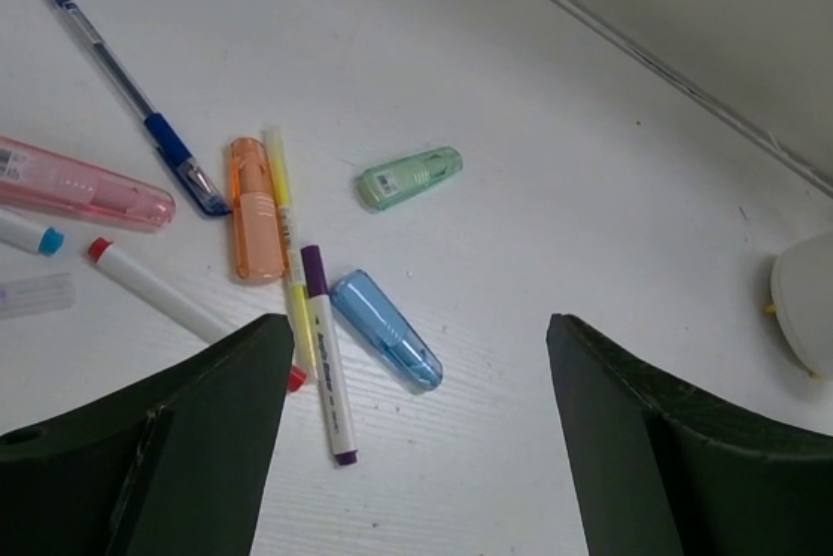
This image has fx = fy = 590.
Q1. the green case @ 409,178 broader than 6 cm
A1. No

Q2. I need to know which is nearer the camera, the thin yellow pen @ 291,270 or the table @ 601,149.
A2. The thin yellow pen

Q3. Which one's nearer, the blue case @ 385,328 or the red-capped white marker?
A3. The red-capped white marker

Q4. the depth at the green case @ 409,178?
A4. 38.1 cm

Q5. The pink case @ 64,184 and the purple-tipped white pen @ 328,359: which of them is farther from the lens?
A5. The purple-tipped white pen

